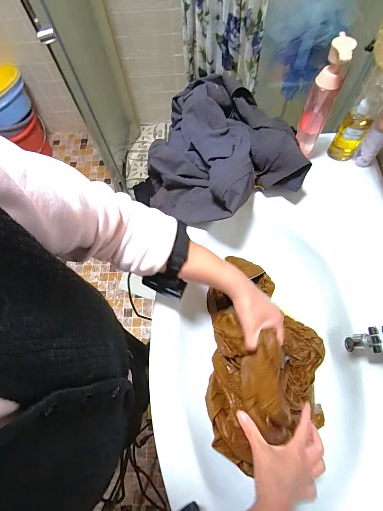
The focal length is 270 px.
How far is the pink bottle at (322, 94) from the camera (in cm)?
54.4
